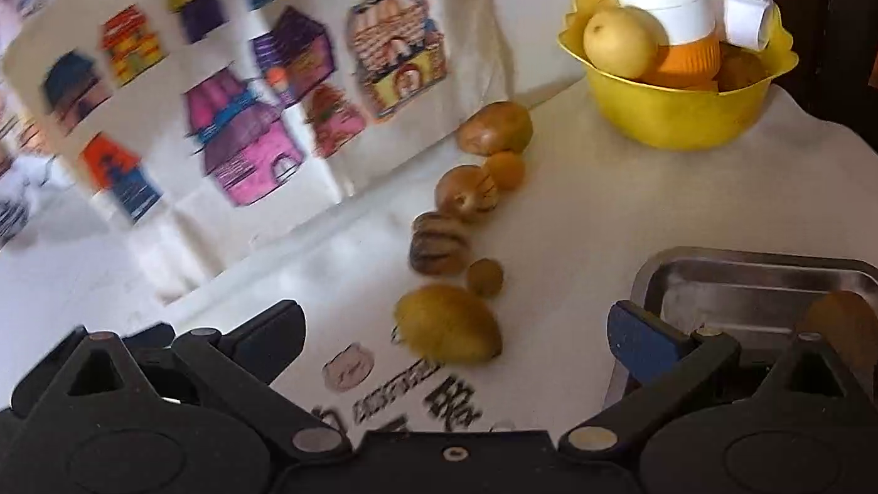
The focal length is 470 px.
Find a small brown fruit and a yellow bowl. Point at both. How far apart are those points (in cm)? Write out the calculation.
Small brown fruit: at (466, 193), depth ≈ 36.7 cm
Yellow bowl: at (658, 117), depth ≈ 34.3 cm
Difference in the image plane ≈ 16.2 cm
Depth difference = 36.7 - 34.3 = 2.4 cm
Total distance = sqrt(difference in the image plane^2 + depth difference^2) = sqrt(16.2^2 + 2.4^2) = 16.4 cm
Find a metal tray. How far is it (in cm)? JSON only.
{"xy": [752, 295], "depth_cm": 27.5}
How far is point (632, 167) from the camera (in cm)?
38.8
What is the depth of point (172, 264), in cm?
33.2
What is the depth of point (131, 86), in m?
0.26
